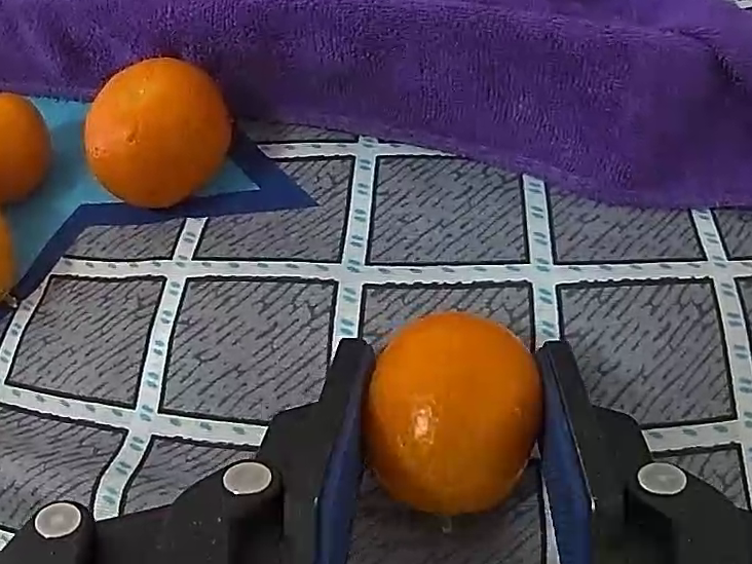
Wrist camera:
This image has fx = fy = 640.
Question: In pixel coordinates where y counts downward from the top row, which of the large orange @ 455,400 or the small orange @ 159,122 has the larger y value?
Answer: The large orange

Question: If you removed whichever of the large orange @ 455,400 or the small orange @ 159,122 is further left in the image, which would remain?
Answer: The large orange

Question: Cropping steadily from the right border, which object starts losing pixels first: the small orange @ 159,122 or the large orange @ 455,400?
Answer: The large orange

